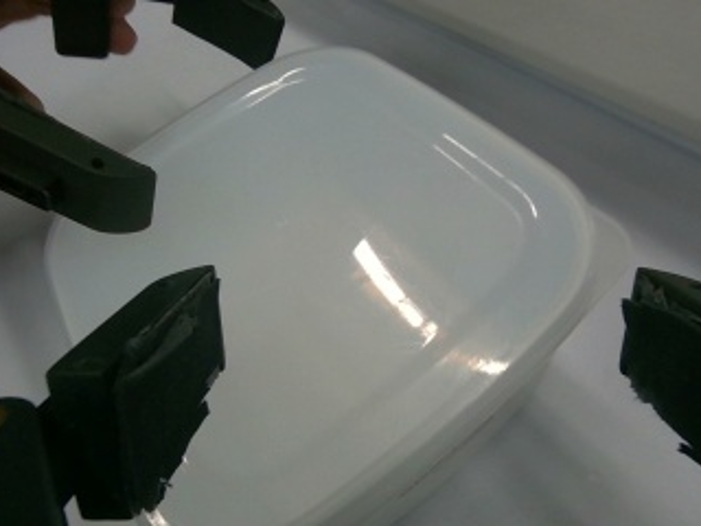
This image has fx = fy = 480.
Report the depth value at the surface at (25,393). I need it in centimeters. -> Close to 19.2 centimeters.
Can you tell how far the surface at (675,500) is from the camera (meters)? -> The camera is 0.118 meters from the surface at (675,500).
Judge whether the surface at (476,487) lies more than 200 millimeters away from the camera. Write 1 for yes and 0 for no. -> 0
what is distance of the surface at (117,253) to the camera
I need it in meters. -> 0.215 meters.
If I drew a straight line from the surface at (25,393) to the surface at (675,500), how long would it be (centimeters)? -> Roughly 22.4 centimeters.
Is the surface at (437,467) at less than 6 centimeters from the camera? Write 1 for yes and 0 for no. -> 0
